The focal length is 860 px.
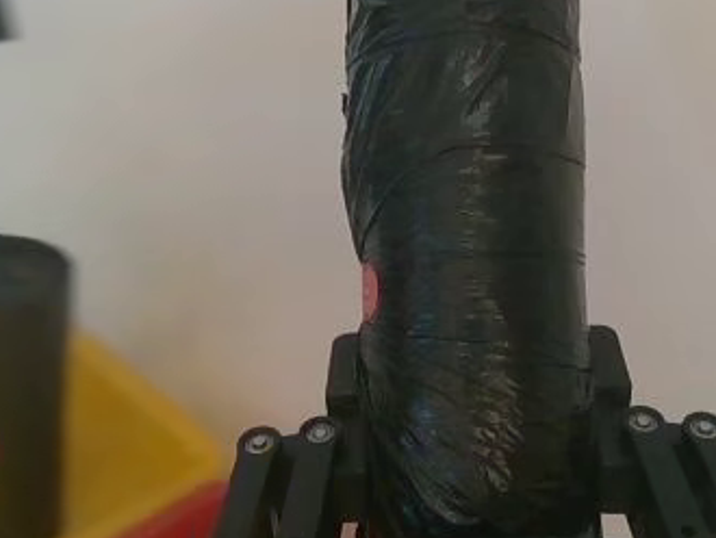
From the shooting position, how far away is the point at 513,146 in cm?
14.1

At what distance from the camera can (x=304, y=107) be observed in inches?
16.12

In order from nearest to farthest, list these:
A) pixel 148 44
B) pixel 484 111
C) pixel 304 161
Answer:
pixel 484 111 < pixel 304 161 < pixel 148 44

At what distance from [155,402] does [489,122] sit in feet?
1.214

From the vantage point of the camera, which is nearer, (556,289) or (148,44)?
(556,289)

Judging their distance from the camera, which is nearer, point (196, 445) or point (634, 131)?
point (634, 131)

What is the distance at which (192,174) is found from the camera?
485 mm

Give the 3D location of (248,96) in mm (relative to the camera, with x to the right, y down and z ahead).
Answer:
(-55, -88, 434)

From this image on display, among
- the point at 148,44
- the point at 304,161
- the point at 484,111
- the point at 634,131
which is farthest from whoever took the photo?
the point at 148,44

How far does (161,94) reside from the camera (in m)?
0.485

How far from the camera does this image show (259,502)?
144mm

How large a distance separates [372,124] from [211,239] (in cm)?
35.0

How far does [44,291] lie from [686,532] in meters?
0.322

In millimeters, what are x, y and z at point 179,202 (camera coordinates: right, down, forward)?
(-102, -39, 500)

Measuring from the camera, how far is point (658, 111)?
10.92 inches

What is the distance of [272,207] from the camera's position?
1.462 feet

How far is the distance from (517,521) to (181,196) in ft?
1.271

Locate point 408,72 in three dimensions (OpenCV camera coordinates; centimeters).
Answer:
(0.9, -3.4, 14.5)

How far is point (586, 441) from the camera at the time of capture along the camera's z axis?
0.145m

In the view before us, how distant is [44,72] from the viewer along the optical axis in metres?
0.569

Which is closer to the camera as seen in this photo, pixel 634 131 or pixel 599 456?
pixel 599 456

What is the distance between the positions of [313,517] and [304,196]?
0.300 meters

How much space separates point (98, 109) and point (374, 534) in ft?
1.444
